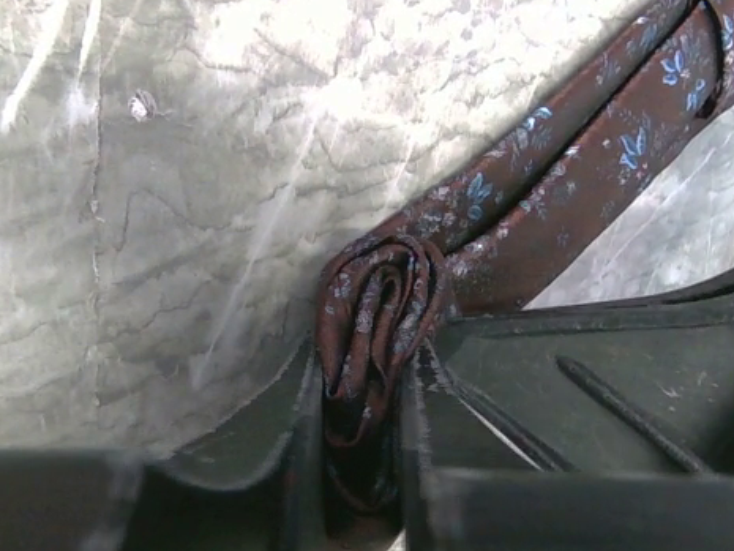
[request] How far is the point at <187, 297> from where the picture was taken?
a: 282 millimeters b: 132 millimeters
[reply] b
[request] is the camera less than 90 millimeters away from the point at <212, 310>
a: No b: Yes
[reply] a
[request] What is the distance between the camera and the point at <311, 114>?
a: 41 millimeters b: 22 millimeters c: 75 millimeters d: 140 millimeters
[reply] d
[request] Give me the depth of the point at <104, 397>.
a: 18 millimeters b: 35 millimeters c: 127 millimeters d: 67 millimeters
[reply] c
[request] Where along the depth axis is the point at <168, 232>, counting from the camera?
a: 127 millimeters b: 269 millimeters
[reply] a
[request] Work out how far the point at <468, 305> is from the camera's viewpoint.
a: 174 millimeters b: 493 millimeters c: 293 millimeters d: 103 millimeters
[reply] a
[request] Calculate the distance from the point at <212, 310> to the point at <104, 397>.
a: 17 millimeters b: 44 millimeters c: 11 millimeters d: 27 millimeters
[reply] d
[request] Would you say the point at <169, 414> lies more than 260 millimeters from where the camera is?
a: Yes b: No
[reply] b
